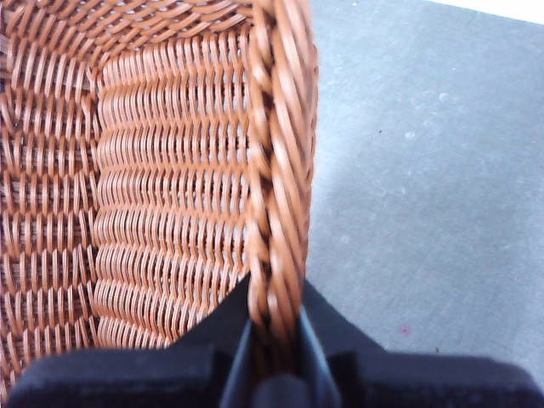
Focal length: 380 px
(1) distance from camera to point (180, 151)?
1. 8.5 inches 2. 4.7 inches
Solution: 1. 8.5 inches
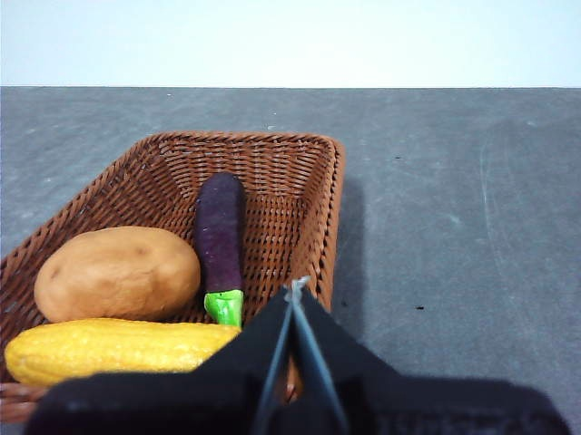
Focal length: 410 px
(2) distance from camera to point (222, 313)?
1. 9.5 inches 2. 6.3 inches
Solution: 1. 9.5 inches
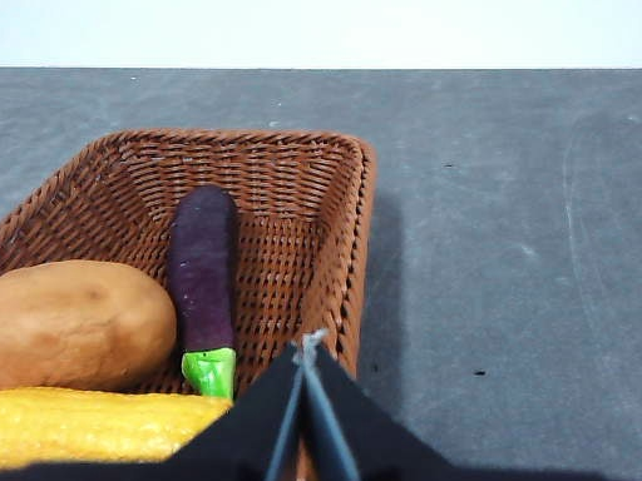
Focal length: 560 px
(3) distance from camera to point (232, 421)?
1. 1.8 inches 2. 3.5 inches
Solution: 2. 3.5 inches
